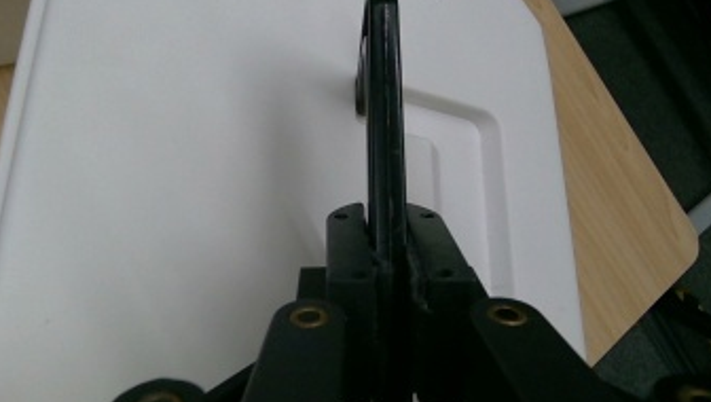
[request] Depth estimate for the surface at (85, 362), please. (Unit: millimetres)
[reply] About 99 mm.
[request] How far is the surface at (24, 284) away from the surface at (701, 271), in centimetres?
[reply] 165.3 cm
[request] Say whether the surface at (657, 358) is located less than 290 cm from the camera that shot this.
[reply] Yes.
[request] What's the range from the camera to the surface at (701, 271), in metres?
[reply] Roughly 1.343 m.
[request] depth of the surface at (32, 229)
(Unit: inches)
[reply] Its depth is about 4.1 in.
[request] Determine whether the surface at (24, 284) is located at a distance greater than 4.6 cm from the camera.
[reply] Yes.
